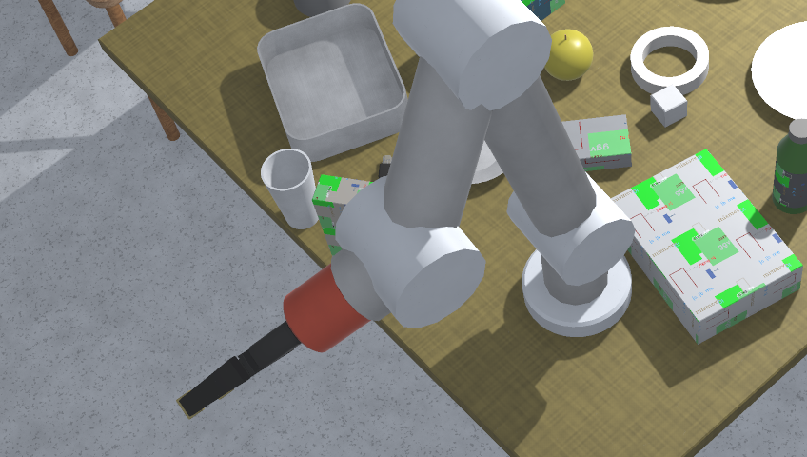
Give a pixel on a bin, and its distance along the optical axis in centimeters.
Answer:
[333,81], 213.7 centimeters

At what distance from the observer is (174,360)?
2838 mm

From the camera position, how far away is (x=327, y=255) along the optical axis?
1.974 meters

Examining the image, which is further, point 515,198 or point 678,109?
point 678,109

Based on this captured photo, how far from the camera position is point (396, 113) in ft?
6.684

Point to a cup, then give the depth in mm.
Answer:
[291, 186], 1998 mm

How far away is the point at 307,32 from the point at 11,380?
1117mm

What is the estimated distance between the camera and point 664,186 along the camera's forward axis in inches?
74.09

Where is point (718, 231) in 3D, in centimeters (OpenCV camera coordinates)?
(39.9, 0.4, 183.2)

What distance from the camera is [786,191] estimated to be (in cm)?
186.2

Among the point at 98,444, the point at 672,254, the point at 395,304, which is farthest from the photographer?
the point at 98,444

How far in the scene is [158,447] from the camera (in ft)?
8.984

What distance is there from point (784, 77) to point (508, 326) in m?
0.537

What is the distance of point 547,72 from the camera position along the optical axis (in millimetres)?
2088

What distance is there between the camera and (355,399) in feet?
8.959

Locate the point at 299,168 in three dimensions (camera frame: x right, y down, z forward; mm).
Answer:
(-142, -82, 1969)

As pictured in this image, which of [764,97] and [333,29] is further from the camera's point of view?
[333,29]

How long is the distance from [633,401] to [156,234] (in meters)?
1.474

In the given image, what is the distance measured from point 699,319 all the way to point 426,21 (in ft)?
2.018
